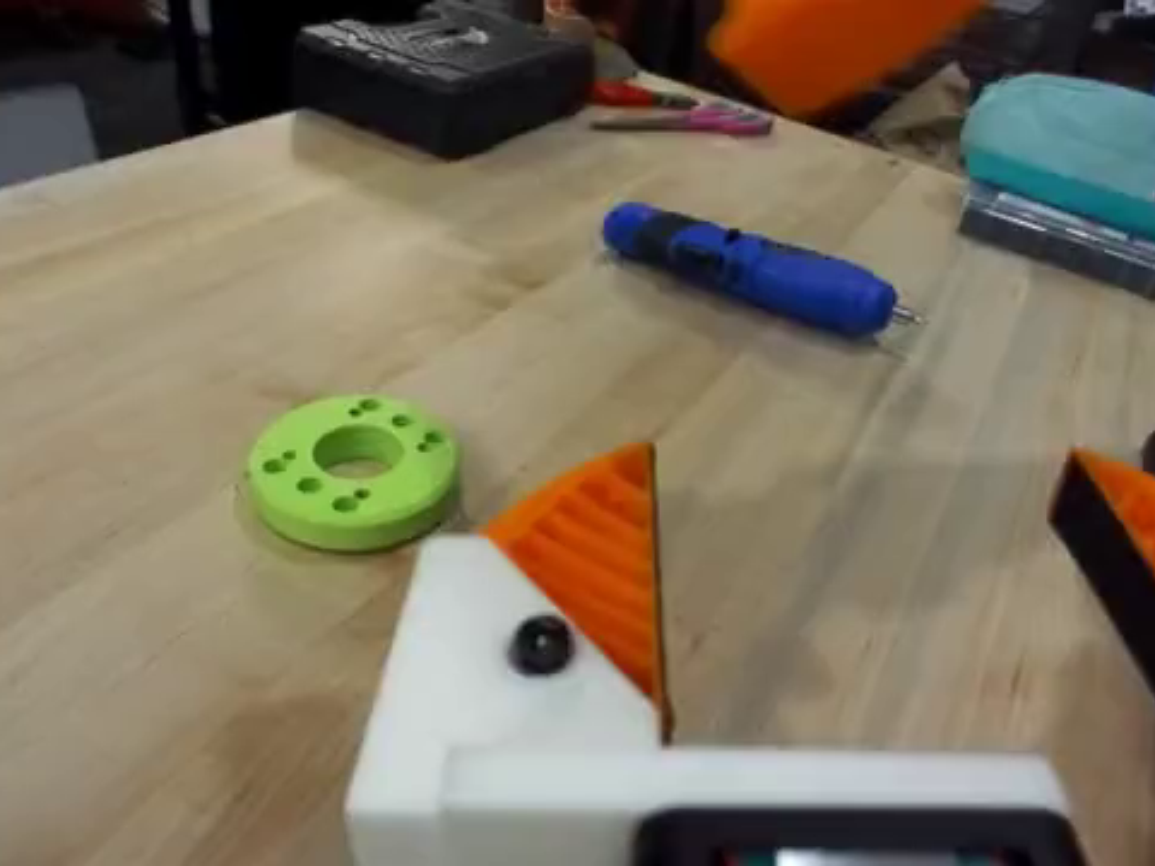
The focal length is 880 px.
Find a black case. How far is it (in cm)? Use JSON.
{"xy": [443, 70], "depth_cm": 69.0}
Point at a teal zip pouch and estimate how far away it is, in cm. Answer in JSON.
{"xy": [1115, 147], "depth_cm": 75.6}
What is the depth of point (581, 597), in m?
0.162
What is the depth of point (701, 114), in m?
0.888
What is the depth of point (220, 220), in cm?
57.1
